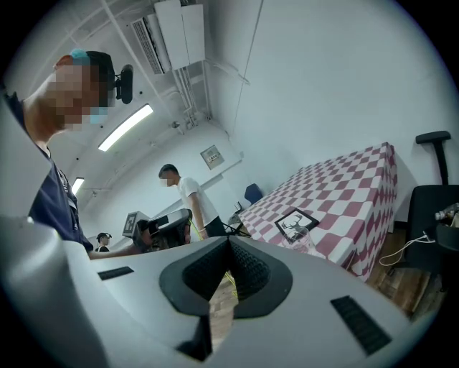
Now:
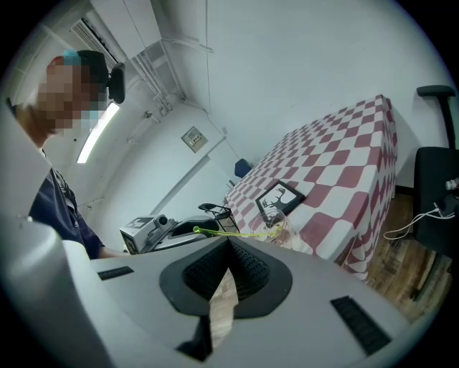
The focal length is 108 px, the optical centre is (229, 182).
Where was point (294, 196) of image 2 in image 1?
[310, 221]
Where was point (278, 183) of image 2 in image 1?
[295, 210]
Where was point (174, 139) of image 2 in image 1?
[194, 152]
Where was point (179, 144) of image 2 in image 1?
[197, 158]
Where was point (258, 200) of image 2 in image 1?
[277, 223]
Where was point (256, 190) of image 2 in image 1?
[273, 214]
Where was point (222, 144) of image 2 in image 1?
[237, 167]
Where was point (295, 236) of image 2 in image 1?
[311, 248]
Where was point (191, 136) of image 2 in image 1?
[209, 154]
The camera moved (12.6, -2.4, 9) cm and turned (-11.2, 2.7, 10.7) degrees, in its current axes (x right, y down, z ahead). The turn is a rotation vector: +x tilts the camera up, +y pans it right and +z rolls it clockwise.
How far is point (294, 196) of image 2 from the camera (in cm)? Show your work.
Match in image 1: (310, 221)
Lens distortion: too large to triangulate
Depth by eye ≈ 32.8 cm
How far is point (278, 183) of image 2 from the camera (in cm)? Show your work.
Match in image 1: (295, 210)
Lens distortion: too large to triangulate
Depth by eye ≈ 47.2 cm
